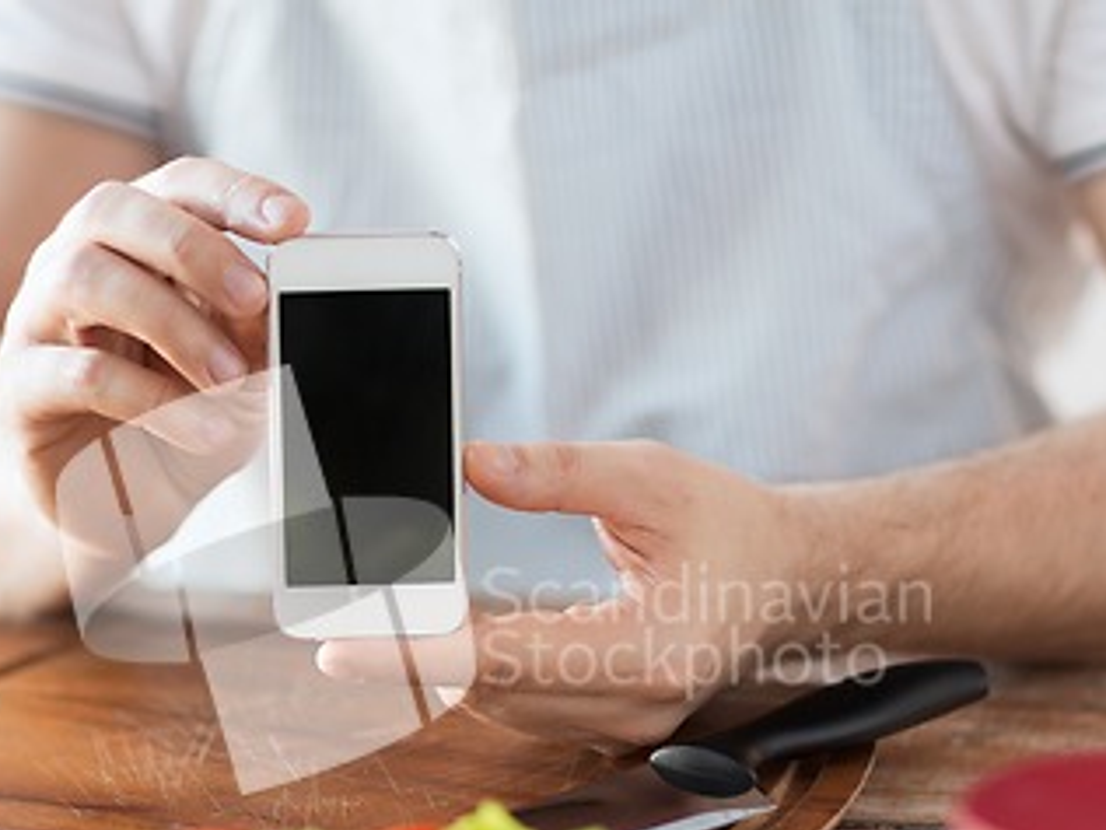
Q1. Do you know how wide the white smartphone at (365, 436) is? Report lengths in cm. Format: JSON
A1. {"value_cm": 5.8}

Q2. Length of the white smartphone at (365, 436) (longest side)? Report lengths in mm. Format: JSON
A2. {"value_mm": 124}

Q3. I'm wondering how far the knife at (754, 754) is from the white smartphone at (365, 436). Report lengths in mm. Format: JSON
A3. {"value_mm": 161}

